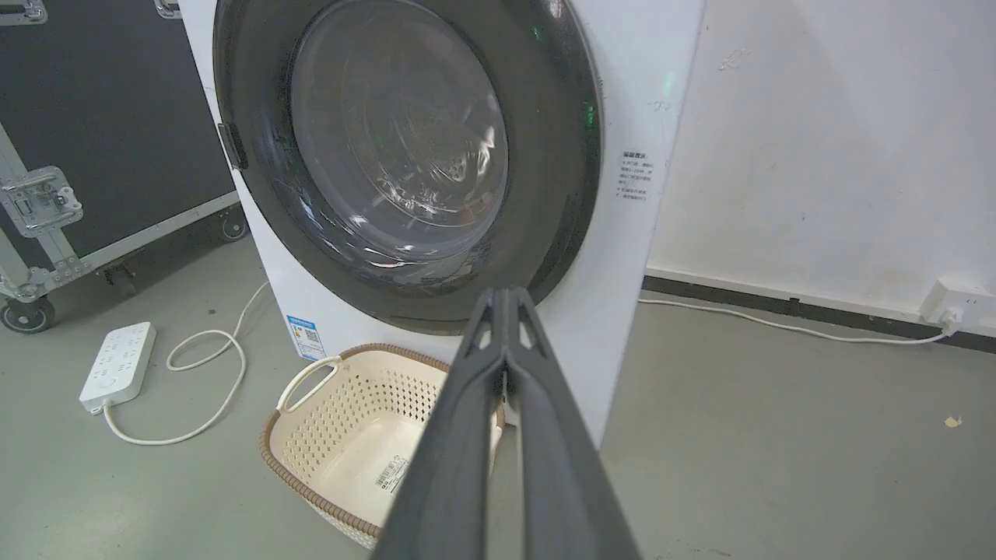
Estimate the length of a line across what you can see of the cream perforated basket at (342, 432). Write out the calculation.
Actual size ~ 25.4 cm
Edge pixels: (310, 505), (381, 344)
Apparent size = sqrt((381 - 310)**2 + (505 - 344)**2) = 176 px
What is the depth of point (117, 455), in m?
0.625
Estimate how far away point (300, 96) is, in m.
0.477
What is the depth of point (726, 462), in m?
0.615
